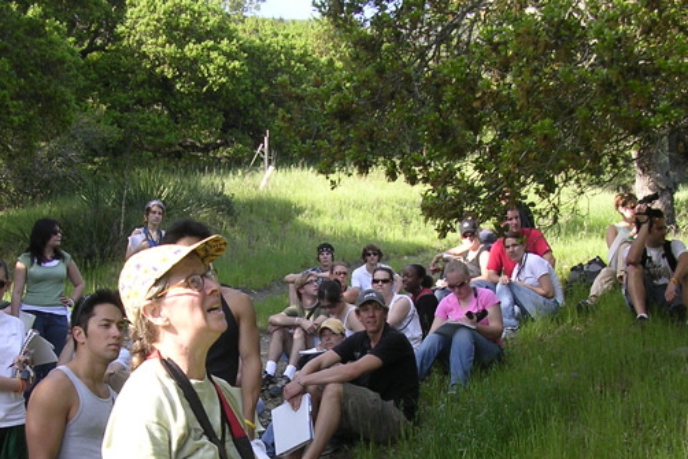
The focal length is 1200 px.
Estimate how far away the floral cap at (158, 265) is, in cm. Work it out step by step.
Opposite edges: (125, 311), (223, 237)
True size ≈ 26.2 cm
Apparent size = √((223 − 125)² + (311 − 237)²) = 123 px
Distance = focal length × true size ÷ apparent size = 1200 × 26.2 ÷ 123 = 255.6 cm
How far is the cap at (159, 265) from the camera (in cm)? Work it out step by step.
Opposite edges: (125, 314), (225, 239)
True size ≈ 26.5 cm
Apparent size = √((225 − 125)² + (314 − 239)²) = 125 px
Distance = focal length × true size ÷ apparent size = 1200 × 26.5 ÷ 125 = 254.4 cm
